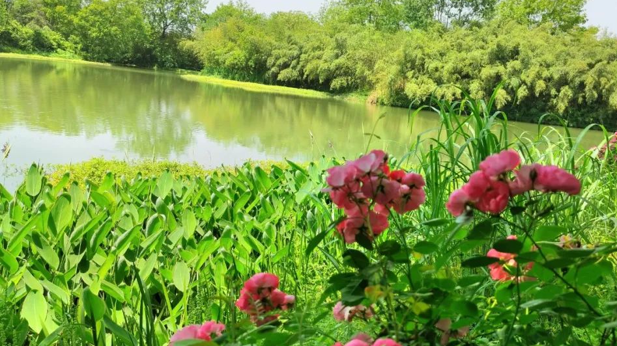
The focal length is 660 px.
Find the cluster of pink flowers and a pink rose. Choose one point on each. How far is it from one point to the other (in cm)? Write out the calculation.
Cluster of pink flowers: pixel (504, 188), depth: about 85.2 cm
Pink rose: pixel (545, 180), depth: about 83.9 cm
Difference across the image: about 4.9 cm
Depth difference = 85.2 - 83.9 = 1.3 cm
Total distance = sqrt(difference across the image^2 + depth difference^2) = sqrt(4.9^2 + 1.3^2) = 5.1 cm
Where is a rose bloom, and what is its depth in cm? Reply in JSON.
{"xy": [479, 195], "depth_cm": 86.1}
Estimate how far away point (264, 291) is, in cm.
95.6
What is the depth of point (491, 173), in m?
0.850
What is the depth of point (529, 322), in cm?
94.7
